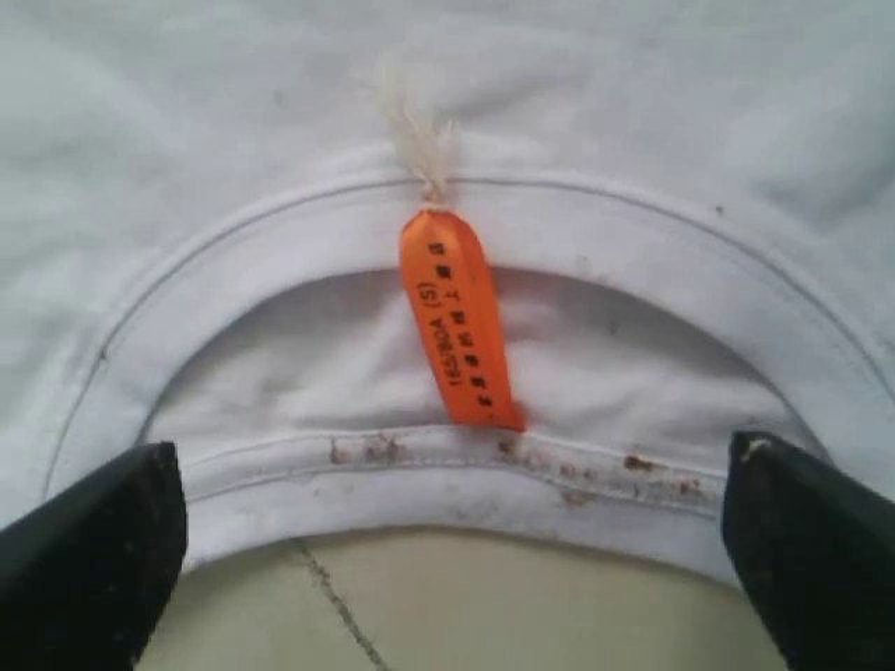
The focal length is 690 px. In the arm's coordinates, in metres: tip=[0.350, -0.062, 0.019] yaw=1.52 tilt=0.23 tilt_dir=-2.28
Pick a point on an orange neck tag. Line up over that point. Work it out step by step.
Orange neck tag: pixel (445, 273)
Where the gripper would land: (479, 420)
Gap right in the picture ≈ -0.007 m
Gap up in the picture ≈ 0.034 m
Picture right, in the arm's axes = (cos(yaw), sin(yaw)) = (cos(1.52), sin(1.52)) = (0.051, 0.999)
Picture up, in the arm's axes = (-sin(yaw), cos(yaw)) = (-0.999, 0.051)
Move = gap right × picture right + gap up × picture up = -0.007 × (0.051, 0.999) + 0.034 × (-0.999, 0.051) = (-0.034, -0.005) m
Target = tip + move = (0.350, -0.062) + (-0.034, -0.005) = (0.316, -0.067) m
Length of the move = √((-0.034)² + (-0.005)²) = 0.034 m
Already lined up (within 0.02 m)? 0.034 ≥ 0.02, so no
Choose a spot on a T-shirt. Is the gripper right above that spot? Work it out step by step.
T-shirt: pixel (676, 167)
Where the gripper would land: (479, 420)
Gap right in the picture ≈ 0.037 m
Gap up in the picture ≈ 0.055 m
Picture right, in the arm's axes = (cos(yaw), sin(yaw)) = (cos(1.52), sin(1.52)) = (0.051, 0.999)
Picture up, in the arm's axes = (-sin(yaw), cos(yaw)) = (-0.999, 0.051)
Move = gap right × picture right + gap up × picture up = 0.037 × (0.051, 0.999) + 0.055 × (-0.999, 0.051) = (-0.053, 0.040) m
Target = tip + move = (0.350, -0.062) + (-0.053, 0.040) = (0.297, -0.022) m
Length of the move = √((-0.053)² + 0.040²) = 0.066 m
Lined up (within 0.02 m)? 0.066 ≥ 0.02, so no
